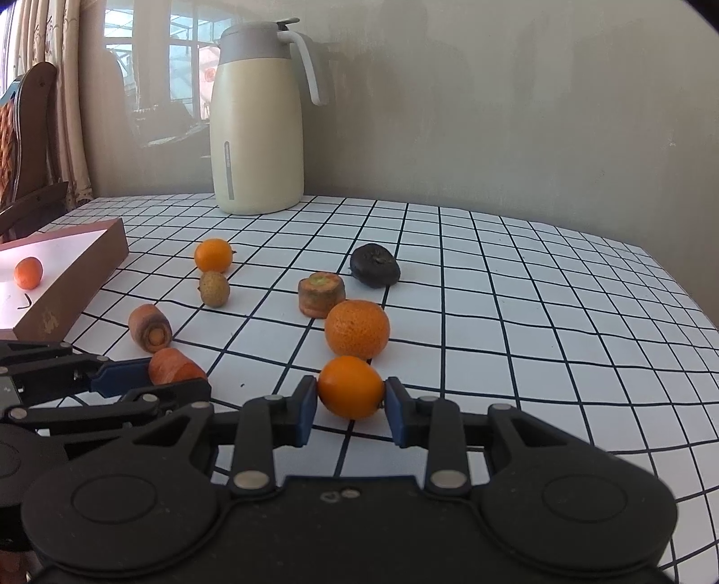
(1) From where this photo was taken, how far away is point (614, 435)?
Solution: 15 cm
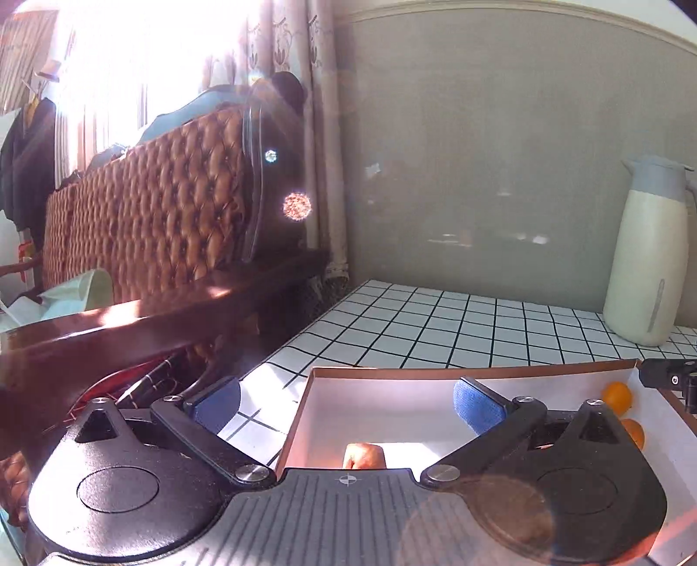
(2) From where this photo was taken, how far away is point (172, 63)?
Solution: 85 cm
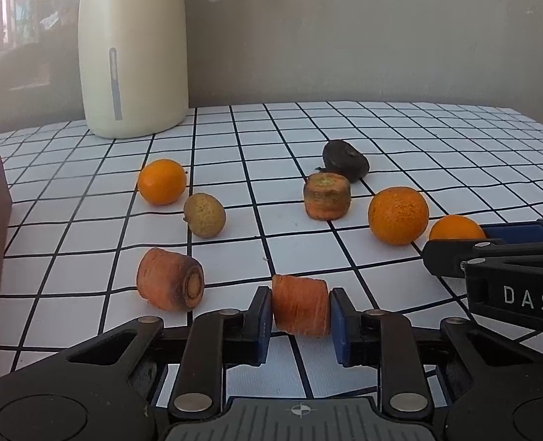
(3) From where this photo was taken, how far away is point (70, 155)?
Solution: 36 cm
